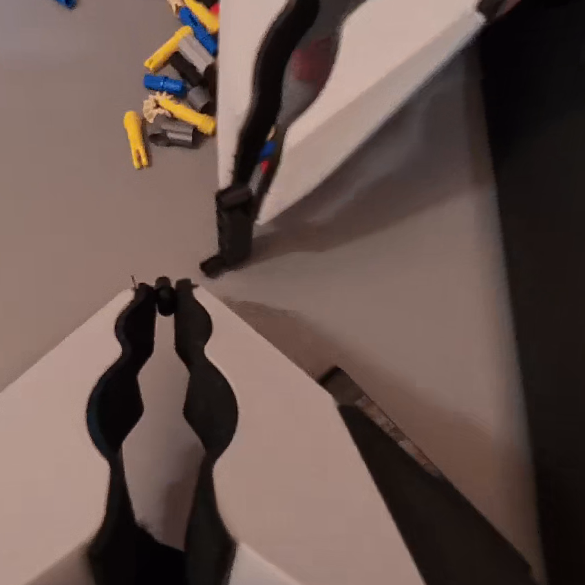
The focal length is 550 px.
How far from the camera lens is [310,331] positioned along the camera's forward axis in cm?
17.8

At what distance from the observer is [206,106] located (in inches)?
7.96

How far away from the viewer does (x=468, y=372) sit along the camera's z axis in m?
0.18

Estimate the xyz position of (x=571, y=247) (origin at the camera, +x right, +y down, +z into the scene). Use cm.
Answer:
(7.2, -1.0, 17.6)

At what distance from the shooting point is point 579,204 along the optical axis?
0.590 ft

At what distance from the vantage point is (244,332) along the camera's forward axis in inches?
4.66

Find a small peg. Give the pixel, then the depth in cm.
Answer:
(163, 297), 13.9 cm

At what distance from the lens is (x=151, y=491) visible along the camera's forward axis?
154 mm

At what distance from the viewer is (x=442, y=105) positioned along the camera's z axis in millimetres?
212

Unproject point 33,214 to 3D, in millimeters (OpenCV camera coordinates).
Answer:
(-92, -28, 184)

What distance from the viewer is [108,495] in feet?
0.24
